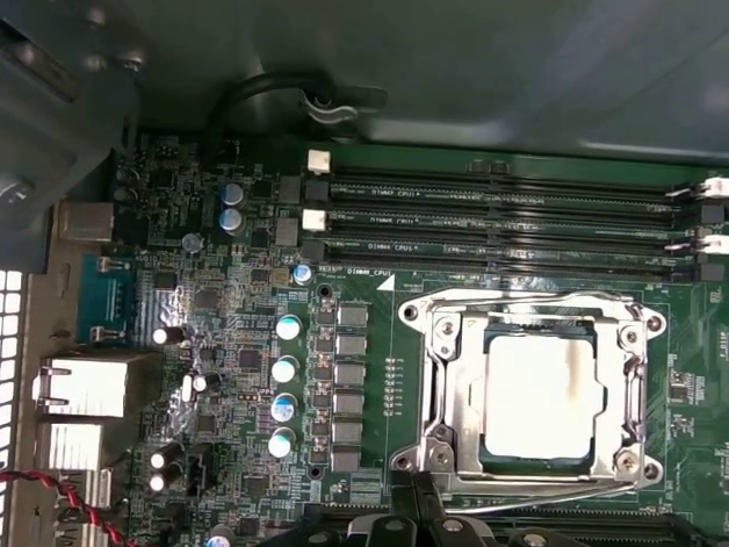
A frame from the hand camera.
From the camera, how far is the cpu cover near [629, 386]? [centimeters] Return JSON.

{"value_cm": 16.7}

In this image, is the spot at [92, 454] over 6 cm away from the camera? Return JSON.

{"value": true}

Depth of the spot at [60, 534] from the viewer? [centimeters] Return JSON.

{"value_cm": 14.7}

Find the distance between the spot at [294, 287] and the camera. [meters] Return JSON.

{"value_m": 0.169}

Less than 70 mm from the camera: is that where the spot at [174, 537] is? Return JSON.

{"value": false}

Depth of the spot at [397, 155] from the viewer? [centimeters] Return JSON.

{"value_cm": 17.4}

